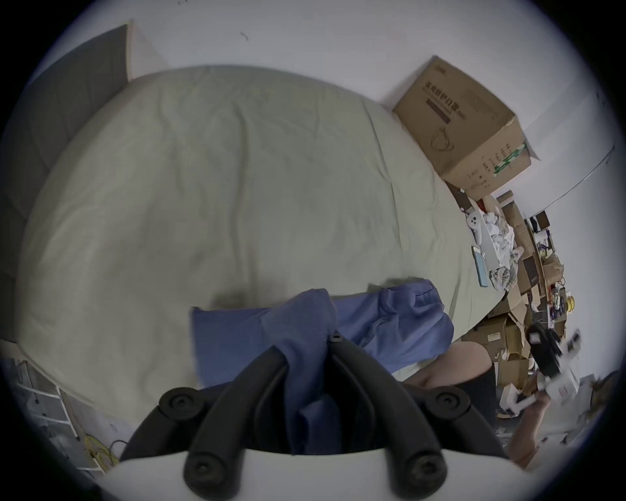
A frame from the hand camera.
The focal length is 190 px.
The range from the camera to the point at (424, 367) is 0.29 m.
The range from the camera to the point at (462, 262) is 0.48 m.
The range from the camera to the point at (291, 183) is 0.33 m.
